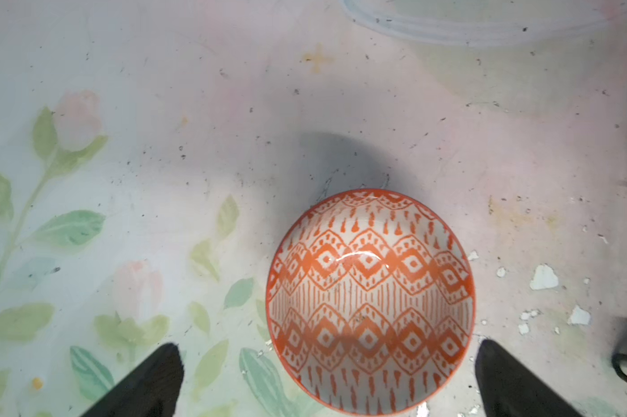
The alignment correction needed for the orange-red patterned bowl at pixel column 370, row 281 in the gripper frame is 2.8 centimetres right and 5.8 centimetres down.
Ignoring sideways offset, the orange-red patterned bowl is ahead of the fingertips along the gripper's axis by 8.3 centimetres.
